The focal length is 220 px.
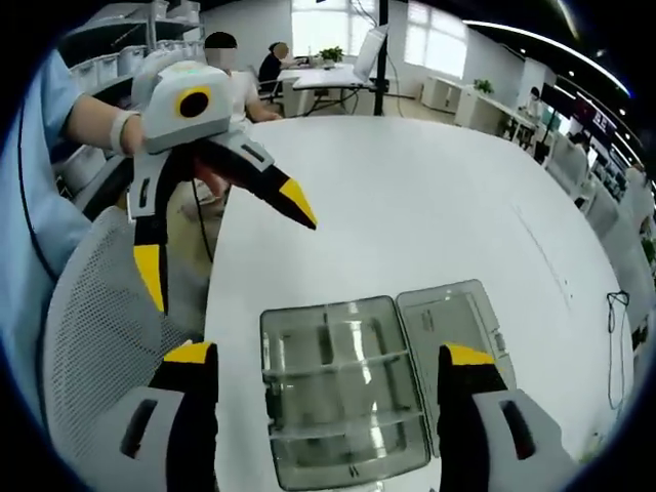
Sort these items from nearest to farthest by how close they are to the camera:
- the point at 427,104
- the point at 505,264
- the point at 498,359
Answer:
the point at 498,359 < the point at 505,264 < the point at 427,104

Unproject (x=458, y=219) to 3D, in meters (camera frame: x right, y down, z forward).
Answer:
(0.212, -0.050, 0.307)

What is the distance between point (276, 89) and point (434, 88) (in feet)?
9.695

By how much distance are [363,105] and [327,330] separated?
2.343 m

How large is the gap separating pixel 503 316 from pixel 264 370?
282mm

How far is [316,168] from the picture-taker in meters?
0.386

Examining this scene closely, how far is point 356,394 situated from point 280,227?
0.228 m

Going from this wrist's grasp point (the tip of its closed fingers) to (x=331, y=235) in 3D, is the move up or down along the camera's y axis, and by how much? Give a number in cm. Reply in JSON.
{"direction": "up", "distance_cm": 8.2}

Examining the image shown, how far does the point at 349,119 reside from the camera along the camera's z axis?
0.577 m

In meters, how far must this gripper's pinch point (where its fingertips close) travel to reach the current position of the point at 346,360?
0.076

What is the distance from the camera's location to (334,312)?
0.182 m

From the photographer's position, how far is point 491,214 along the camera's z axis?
0.320 meters

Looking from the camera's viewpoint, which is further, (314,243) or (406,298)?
(314,243)

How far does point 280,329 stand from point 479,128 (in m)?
3.961

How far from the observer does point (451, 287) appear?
0.199m

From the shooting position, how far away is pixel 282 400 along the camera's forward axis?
0.519 ft

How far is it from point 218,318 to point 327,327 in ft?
0.397

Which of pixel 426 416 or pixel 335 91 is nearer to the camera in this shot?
pixel 426 416

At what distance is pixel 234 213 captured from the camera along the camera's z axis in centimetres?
31.3

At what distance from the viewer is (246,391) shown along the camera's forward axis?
0.165 m

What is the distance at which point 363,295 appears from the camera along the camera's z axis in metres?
0.231

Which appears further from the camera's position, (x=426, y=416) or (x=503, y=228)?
(x=503, y=228)

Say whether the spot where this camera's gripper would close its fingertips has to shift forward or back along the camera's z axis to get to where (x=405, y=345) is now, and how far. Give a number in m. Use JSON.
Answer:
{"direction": "forward", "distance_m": 0.035}

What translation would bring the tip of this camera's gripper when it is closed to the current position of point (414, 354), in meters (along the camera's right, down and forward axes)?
(0.069, 0.026, 0.034)

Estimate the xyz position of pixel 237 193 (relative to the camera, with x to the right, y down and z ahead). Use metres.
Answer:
(-0.160, -0.100, 0.345)

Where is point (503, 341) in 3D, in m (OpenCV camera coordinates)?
(0.183, 0.096, 0.157)

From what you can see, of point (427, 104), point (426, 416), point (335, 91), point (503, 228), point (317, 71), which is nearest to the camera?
point (426, 416)
